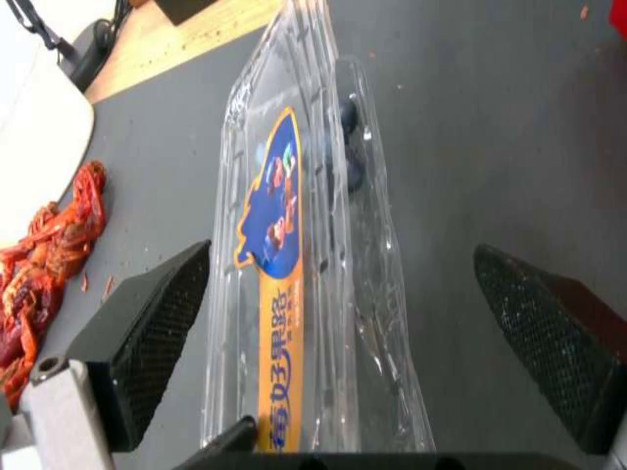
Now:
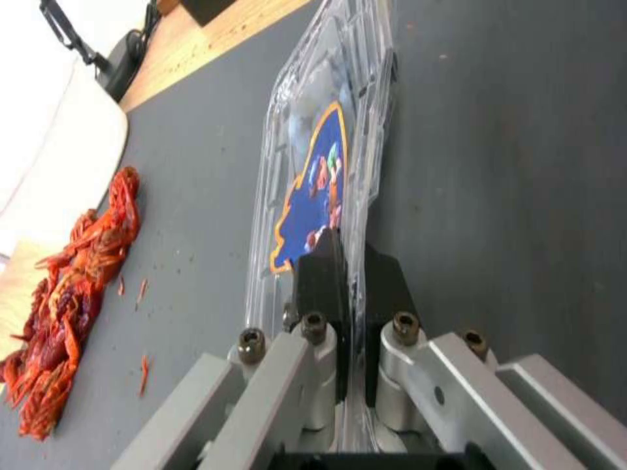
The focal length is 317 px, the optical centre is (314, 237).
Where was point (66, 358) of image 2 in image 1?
[21, 354]
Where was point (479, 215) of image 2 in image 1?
[423, 229]
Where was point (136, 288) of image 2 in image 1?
[100, 284]
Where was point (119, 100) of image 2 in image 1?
[84, 89]
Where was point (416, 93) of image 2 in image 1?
[375, 116]
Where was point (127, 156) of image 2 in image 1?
[92, 150]
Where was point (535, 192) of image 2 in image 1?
[468, 213]
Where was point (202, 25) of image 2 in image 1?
[175, 24]
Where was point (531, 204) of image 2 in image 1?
[465, 223]
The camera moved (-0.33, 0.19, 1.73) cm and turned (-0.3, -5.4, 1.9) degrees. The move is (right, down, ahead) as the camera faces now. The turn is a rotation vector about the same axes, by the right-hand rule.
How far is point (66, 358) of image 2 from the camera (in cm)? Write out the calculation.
In image 1: (21, 354)
Lens distortion: small, but non-square pixels can throw off triangulation
Estimated depth ≈ 32.8 cm
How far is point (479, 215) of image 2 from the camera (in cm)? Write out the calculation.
In image 1: (423, 229)
Lens distortion: small
Without the rotation = (423, 229) rotated by (0.3, 5.4, -1.9) degrees = (457, 223)
Disparity in x = 457 - 479 = -22 px
Pixels from centre = 457 - 314 = 143 px
Depth = (focal length × move right - pixels from centre × move ahead) / disparity = (317 × (-0.33) - 143 × 1.73) / (-22) = (-104.61 - 247.39) / (-22) = -352 / (-22) = 16.0 cm
